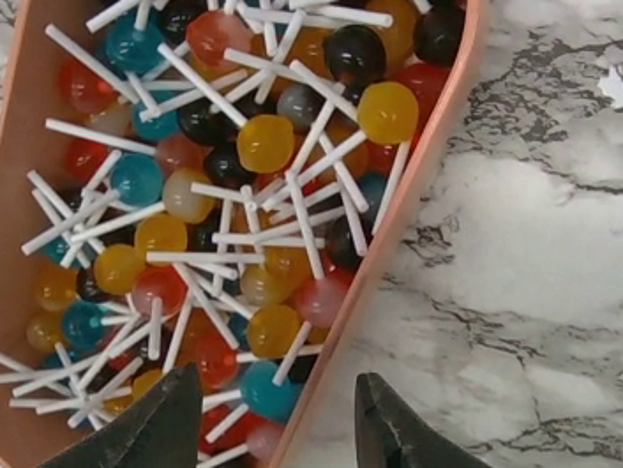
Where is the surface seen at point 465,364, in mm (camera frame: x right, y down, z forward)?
(43, 37, 194)

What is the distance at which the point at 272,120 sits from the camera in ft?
0.56

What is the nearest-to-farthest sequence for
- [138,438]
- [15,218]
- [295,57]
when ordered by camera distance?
[138,438] < [295,57] < [15,218]

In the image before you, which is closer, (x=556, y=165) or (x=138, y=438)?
(x=138, y=438)

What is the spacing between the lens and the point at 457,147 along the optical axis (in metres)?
0.18

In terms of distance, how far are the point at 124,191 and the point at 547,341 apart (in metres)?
0.12

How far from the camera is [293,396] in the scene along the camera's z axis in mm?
186

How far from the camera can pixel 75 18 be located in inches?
6.97

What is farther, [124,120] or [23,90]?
[124,120]

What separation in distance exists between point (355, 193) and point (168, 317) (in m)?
0.07

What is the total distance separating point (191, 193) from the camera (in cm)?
17.9

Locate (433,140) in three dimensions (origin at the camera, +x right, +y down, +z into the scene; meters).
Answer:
(0.025, -0.019, 0.146)

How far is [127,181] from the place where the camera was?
0.602 feet

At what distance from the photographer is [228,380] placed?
0.19 m

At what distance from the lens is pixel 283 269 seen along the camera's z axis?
0.18m

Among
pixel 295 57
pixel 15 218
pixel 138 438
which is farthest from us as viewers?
pixel 15 218

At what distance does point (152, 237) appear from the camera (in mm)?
184

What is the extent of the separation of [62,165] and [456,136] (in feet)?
0.36

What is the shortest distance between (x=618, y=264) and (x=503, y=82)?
2.14 inches

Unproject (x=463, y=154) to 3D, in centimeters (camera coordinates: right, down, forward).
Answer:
(3.9, -2.0, 18.4)

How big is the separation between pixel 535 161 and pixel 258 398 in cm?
9.5

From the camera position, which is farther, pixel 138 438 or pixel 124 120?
pixel 124 120

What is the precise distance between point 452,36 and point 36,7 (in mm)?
98
